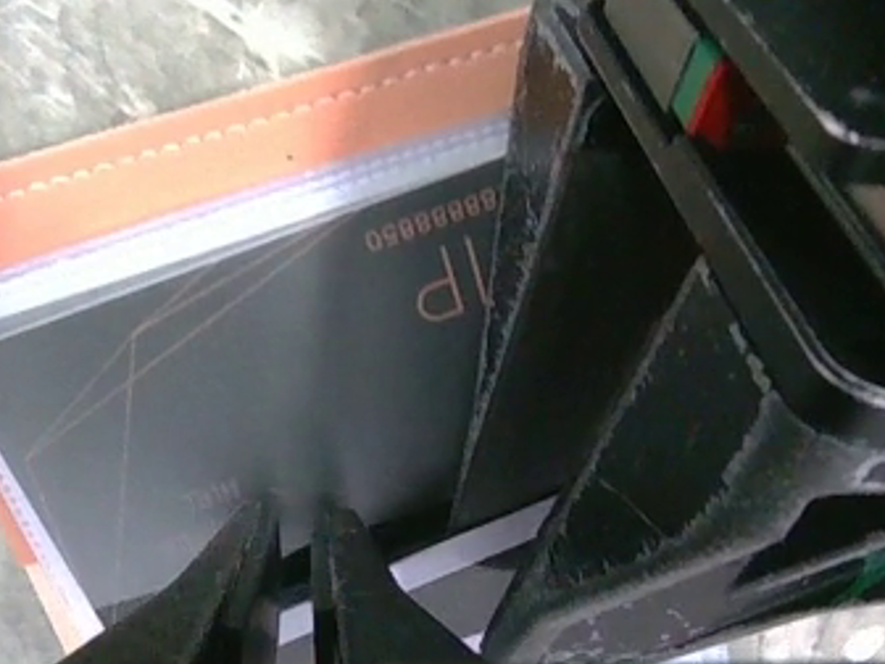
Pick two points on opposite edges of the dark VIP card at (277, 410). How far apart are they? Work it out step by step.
True size ≈ 6.6 cm
Opposite edges: (30, 498), (477, 340)
Apparent size = √((477 − 30)² + (498 − 340)²) = 474 px
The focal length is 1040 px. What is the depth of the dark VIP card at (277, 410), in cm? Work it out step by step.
Distance from the camera = focal length × true size / apparent size = 1040 × 6.6 / 474 = 14.5 cm
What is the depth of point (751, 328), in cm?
7.7
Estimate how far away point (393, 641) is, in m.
0.09
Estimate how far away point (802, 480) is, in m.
0.07
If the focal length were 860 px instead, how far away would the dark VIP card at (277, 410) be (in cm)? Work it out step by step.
Distance from the camera = focal length × true size / apparent size = 860 × 6.6 / 474 = 12.0 cm
